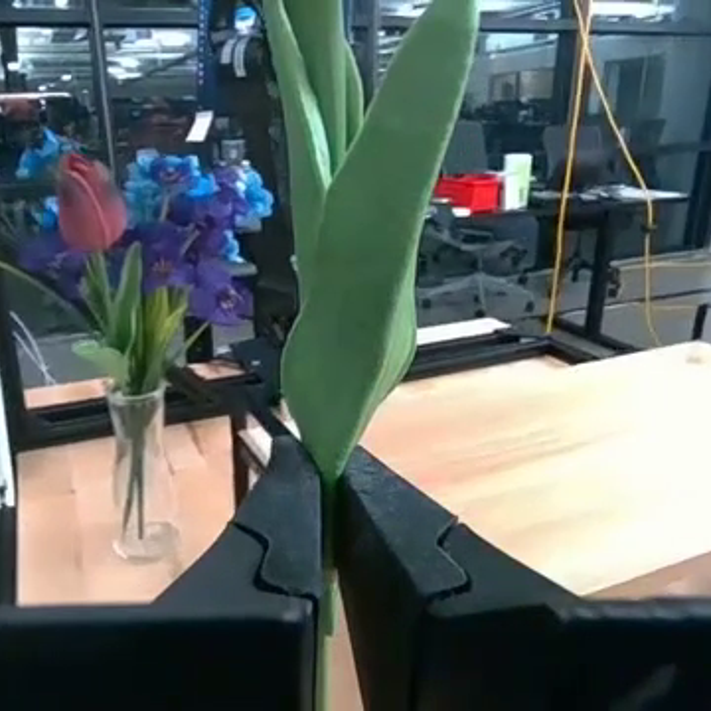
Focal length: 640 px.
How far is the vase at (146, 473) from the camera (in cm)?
50.5
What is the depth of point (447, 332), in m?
1.012
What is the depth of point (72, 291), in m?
0.417
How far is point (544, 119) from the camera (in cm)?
408.8
